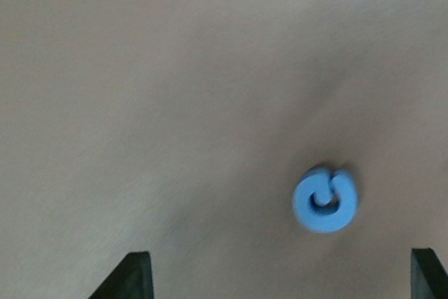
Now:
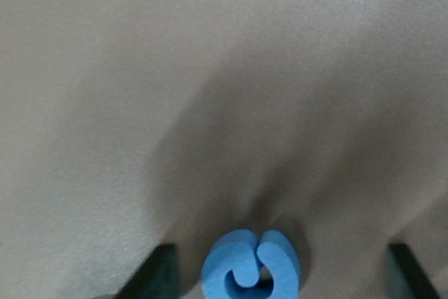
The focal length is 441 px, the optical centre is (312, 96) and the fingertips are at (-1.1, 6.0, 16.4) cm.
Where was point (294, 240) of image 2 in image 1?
[354, 176]
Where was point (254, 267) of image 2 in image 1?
[328, 192]
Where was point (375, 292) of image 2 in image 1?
[405, 215]
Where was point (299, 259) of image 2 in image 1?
[357, 189]
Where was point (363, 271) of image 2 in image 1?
[396, 200]
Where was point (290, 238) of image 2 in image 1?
[352, 175]
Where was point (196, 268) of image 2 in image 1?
[288, 191]
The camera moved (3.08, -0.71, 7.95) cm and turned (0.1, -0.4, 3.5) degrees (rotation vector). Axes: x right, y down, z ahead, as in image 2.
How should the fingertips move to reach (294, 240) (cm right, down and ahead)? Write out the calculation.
Same point in image 1: (354, 176)
Lens distortion: small
Without the rotation = (354, 176) rotated by (-0.1, 0.4, -3.5) degrees = (362, 174)
Disparity in x = 362 - 294 = 68 px
Pixels from centre = 362 - 312 = 50 px
Depth = (focal length * move right - pixels from centre * move ahead) / disparity = (441 * 3.08 - 50 * 7.95) / 68 = (1358.28 - 397.5) / 68 = 960.78 / 68 = 14.1 cm
Right of the camera = (x - centre x) * depth / focal length = (294 - 312) * 14.1 / 441 = -0.6 cm
Down from the camera = (y - centre y) * depth / focal length = (240 - 96) * 14.1 / 441 = 4.6 cm
Offset = (right, down, depth) - fingertips = (-0.6, 4.6, 14.1) - (-1.1, 6.0, 16.4) = (0.5, -1.4, -2.3) cm
Between the fingers? maybe
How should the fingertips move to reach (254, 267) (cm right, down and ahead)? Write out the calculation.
Same point in image 1: (328, 192)
Lens distortion: small
Without the rotation = (328, 192) rotated by (-0.1, 0.4, -3.5) degrees = (337, 192)
Disparity in x = 337 - 254 = 83 px
Pixels from centre = 337 - 312 = 25 px
Depth = (focal length * move right - pixels from centre * move ahead) / disparity = (441 * 3.08 - 25 * 7.95) / 83 = (1358.28 - 198.75) / 83 = 1159.53 / 83 = 14.0 cm
Right of the camera = (x - centre x) * depth / focal length = (254 - 312) * 14.0 / 441 = -1.8 cm
Down from the camera = (y - centre y) * depth / focal length = (267 - 96) * 14.0 / 441 = 5.4 cm
Offset = (right, down, depth) - fingertips = (-1.8, 5.4, 14.0) - (-1.1, 6.0, 16.4) = (-0.7, -0.6, -2.4) cm
Between the fingers? yes
